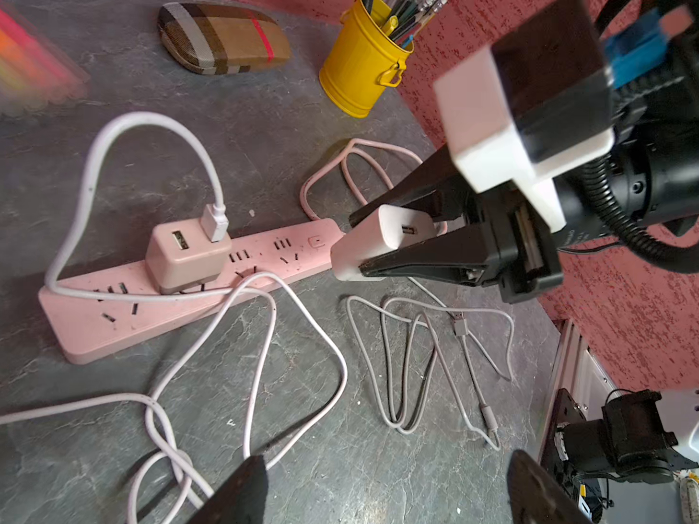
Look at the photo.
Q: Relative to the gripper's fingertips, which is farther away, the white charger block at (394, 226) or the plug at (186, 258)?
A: plug
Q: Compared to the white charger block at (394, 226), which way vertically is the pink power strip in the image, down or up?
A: down
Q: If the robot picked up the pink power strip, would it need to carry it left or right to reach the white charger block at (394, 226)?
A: right
